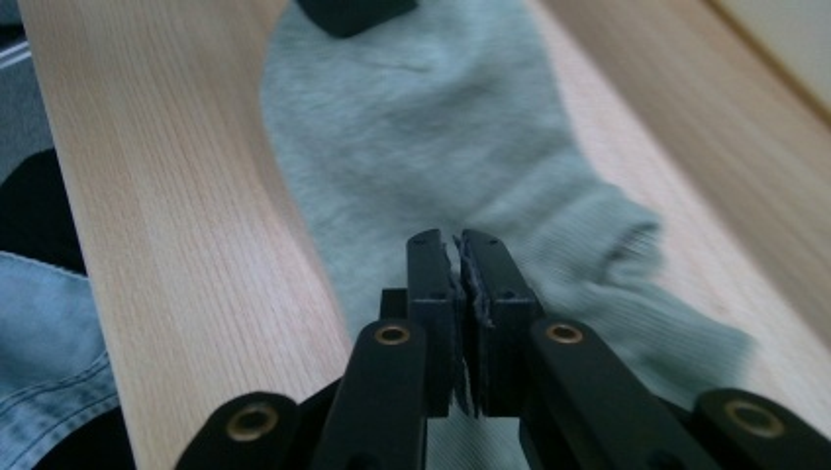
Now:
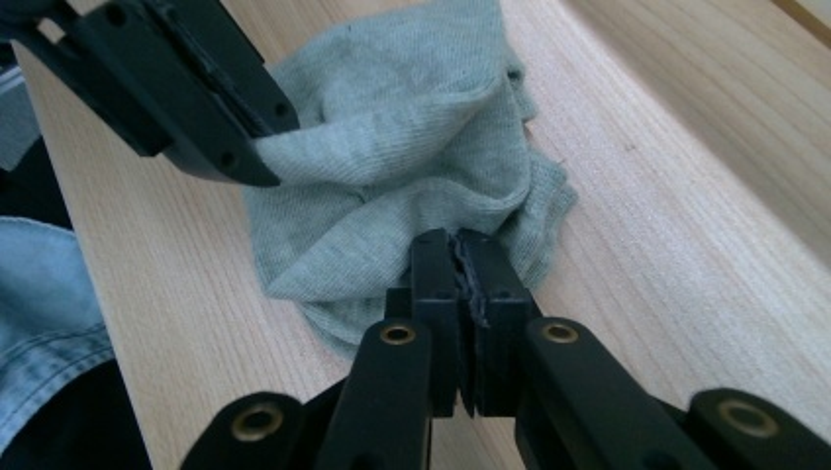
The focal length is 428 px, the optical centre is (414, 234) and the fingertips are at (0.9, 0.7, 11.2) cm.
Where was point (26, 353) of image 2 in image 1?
[11, 410]
